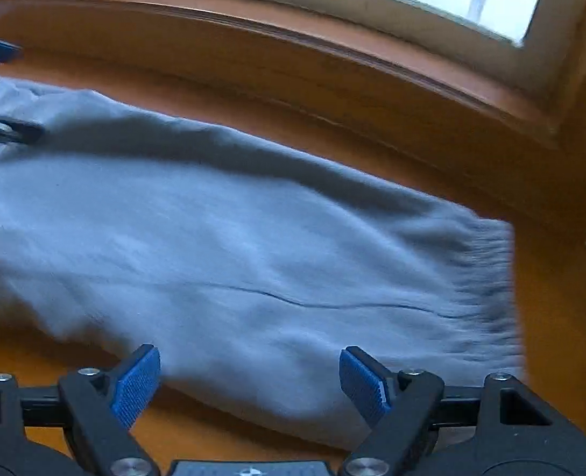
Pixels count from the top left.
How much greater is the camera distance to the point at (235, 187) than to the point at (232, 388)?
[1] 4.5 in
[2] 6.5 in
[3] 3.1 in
[1]

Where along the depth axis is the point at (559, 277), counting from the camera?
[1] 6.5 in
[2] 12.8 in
[2]

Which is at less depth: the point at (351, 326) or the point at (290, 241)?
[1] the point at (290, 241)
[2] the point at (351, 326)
[2]

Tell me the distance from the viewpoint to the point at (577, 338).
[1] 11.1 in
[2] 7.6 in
[1]

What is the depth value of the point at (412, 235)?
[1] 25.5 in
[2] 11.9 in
[2]

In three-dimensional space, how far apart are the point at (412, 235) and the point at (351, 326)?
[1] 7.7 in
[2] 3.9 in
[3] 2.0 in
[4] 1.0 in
[2]

